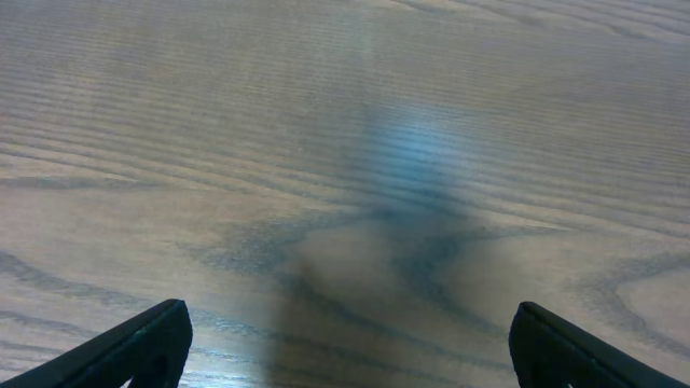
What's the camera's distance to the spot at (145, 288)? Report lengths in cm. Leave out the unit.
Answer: 18.6
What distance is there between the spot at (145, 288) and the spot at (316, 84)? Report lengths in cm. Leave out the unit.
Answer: 16.6
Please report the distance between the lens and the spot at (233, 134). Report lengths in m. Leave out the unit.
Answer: 0.227
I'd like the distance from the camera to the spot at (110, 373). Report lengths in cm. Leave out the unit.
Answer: 6.6
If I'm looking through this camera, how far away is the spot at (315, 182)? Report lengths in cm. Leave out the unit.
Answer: 21.7
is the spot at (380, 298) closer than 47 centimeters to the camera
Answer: yes
